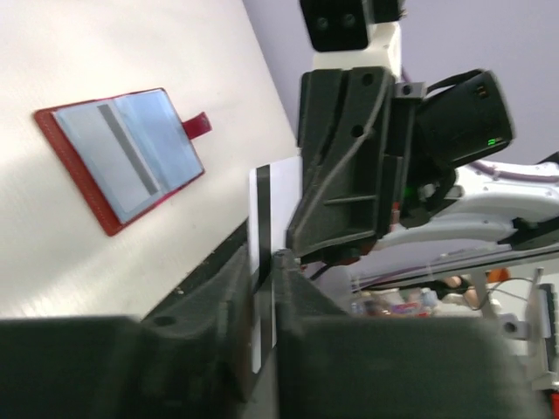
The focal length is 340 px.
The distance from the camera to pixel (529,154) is 65.1 centimetres.
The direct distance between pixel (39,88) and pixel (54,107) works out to 1.7 centimetres.
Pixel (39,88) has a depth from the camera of 24.7 centimetres.
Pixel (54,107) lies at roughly 24.9 centimetres from the camera.
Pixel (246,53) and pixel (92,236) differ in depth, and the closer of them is pixel (92,236).
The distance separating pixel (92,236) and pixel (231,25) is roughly 48.9 centimetres.
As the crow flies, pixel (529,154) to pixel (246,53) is 57.2 centimetres.
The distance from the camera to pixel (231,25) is 59.5 centimetres.
